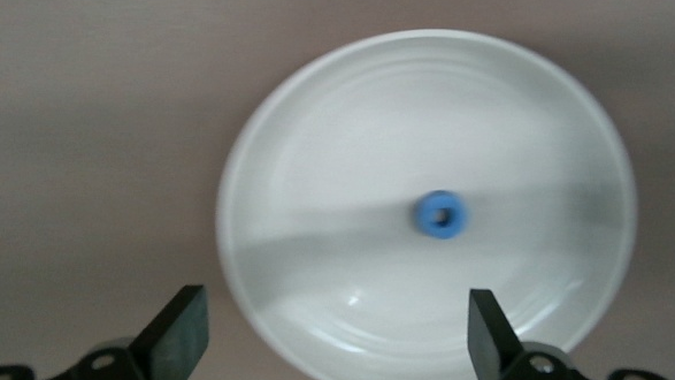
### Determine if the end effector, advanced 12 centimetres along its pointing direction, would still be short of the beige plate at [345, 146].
No

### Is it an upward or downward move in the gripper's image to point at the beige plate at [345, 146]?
Up

